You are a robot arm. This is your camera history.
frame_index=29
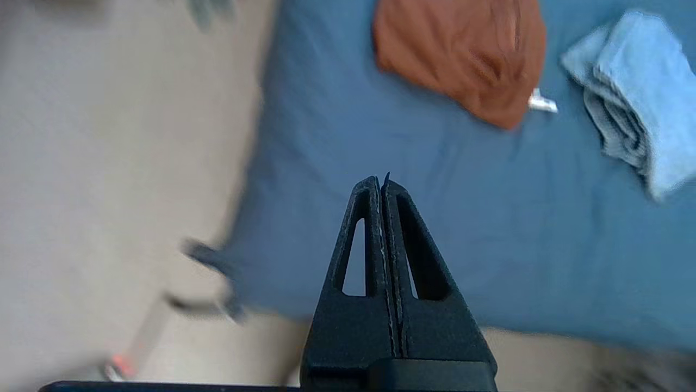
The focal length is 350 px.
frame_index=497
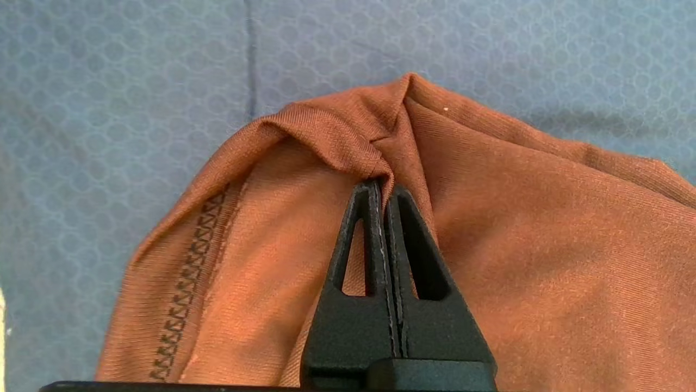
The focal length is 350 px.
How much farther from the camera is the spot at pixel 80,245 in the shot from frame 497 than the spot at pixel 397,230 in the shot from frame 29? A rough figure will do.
1 in
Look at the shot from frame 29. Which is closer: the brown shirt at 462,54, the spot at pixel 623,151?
the brown shirt at 462,54
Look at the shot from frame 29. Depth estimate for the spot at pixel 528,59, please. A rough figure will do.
20 in
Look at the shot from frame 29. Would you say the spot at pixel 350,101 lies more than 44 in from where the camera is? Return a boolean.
false
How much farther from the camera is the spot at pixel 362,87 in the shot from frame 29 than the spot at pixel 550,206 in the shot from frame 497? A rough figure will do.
15 in
